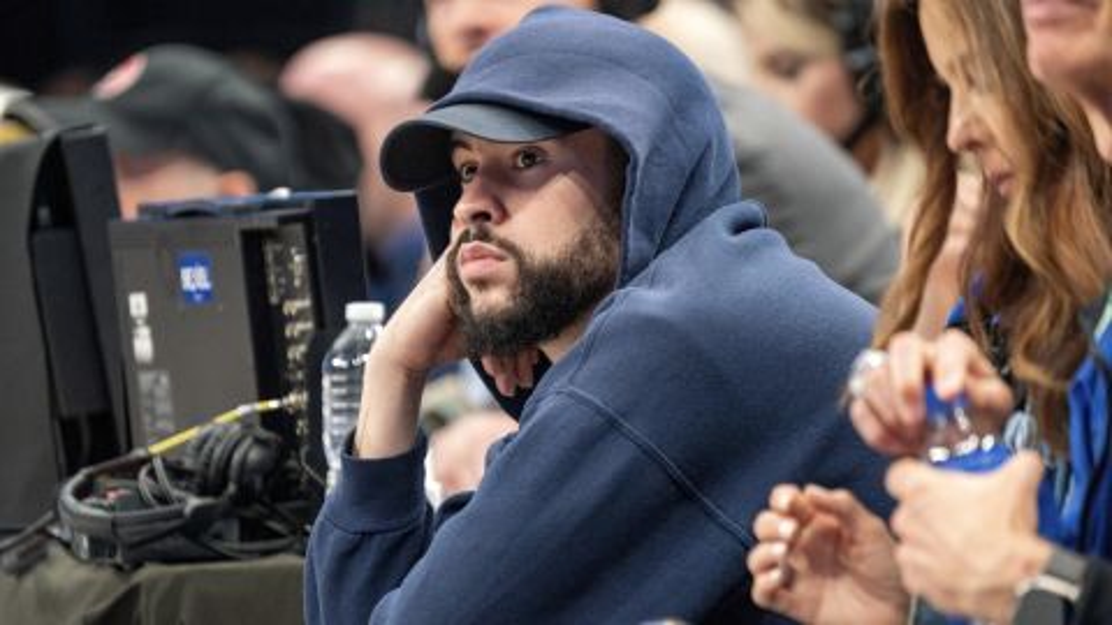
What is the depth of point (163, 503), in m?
7.039
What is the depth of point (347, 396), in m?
7.281
